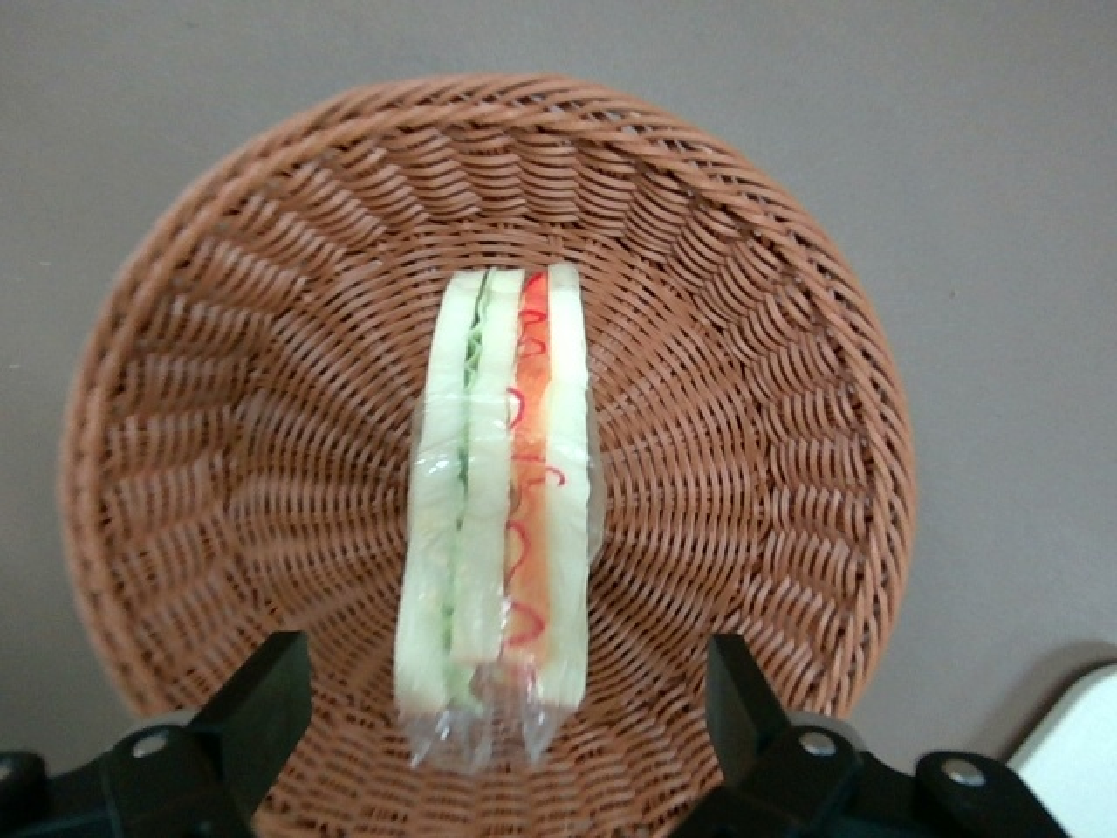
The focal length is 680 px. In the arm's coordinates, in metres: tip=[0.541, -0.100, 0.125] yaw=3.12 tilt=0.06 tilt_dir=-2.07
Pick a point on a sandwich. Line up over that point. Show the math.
Sandwich: at (496, 508)
Going straight down, the gripper lands at: (513, 643)
Offset right in the image ~ -0.005 m
Offset up in the image ~ 0.028 m
Image right, in the arm's axes = (cos(yaw), sin(yaw)) = (cos(3.12), sin(3.12)) = (-1.000, 0.022)
Image up, in the arm's axes = (-sin(yaw), cos(yaw)) = (-0.022, -1.000)
Move = offset right * image right + offset up * image up = -0.005 * (-1.000, 0.022) + 0.028 * (-0.022, -1.000) = (0.004, -0.028) m
New position = tip + move = (0.541, -0.100) + (0.004, -0.028) = (0.545, -0.128) m
Length of the move = sqrt(0.004**2 + (-0.028)**2) = 0.028 m
Lined up before moving (within 0.02 m)? 0.028 >= 0.02, so no
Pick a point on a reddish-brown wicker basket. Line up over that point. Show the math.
Reddish-brown wicker basket: at (735, 348)
Going straight down, the gripper lands at: (513, 643)
Offset right in the image ~ 0.084 m
Offset up in the image ~ 0.071 m
Image right, in the arm's axes = (cos(yaw), sin(yaw)) = (cos(3.12), sin(3.12)) = (-1.000, 0.022)
Image up, in the arm's axes = (-sin(yaw), cos(yaw)) = (-0.022, -1.000)
Move = offset right * image right + offset up * image up = 0.084 * (-1.000, 0.022) + 0.071 * (-0.022, -1.000) = (-0.086, -0.069) m
New position = tip + move = (0.541, -0.100) + (-0.086, -0.069) = (0.455, -0.169) m
Length of the move = sqrt((-0.086)**2 + (-0.069)**2) = 0.110 m
Lined up before moving (within 0.02 m)? 0.110 >= 0.02, so no
